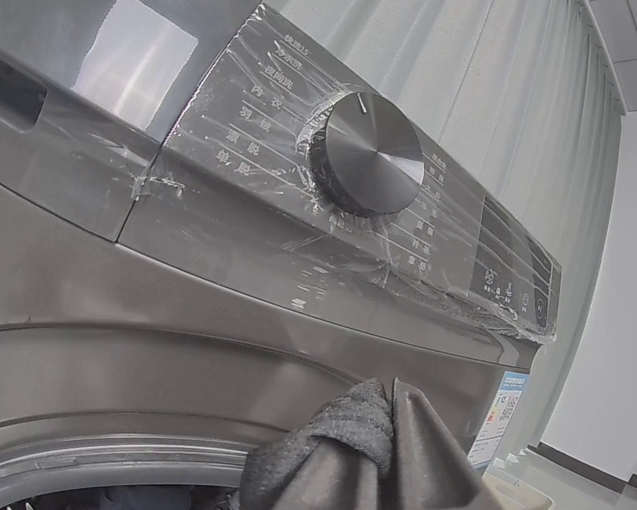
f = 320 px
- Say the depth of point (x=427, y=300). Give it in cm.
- about 19.4 cm
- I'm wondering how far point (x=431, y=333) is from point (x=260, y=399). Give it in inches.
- about 4.5 in
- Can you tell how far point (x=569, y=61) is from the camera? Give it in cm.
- about 124.5 cm
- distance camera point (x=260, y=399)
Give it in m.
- about 0.171 m
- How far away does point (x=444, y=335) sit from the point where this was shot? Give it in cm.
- about 21.1 cm
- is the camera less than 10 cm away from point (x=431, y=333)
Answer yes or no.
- no
